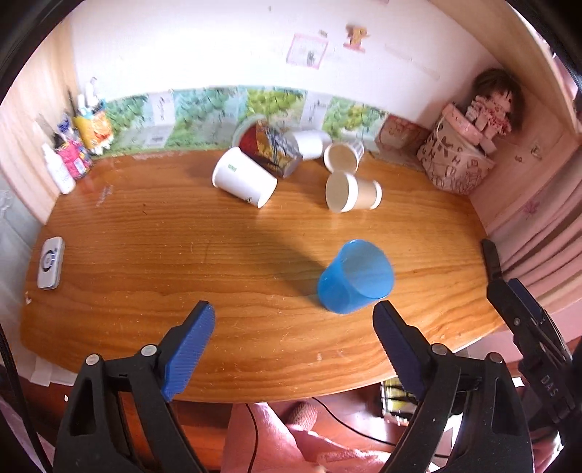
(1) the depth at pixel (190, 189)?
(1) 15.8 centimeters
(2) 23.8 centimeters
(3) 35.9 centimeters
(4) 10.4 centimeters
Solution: 3
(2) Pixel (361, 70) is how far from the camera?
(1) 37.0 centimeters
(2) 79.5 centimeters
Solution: 1
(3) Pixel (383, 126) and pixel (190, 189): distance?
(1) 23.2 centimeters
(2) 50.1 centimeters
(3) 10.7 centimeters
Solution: 2
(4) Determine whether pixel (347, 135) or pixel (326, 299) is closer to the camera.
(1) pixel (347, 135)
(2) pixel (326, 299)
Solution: 2
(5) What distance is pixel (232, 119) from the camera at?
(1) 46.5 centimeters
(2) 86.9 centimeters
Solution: 1
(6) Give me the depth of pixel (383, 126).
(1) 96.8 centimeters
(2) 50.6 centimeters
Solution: 2
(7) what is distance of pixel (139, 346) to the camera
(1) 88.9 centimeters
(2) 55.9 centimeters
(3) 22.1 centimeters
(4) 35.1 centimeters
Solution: 3
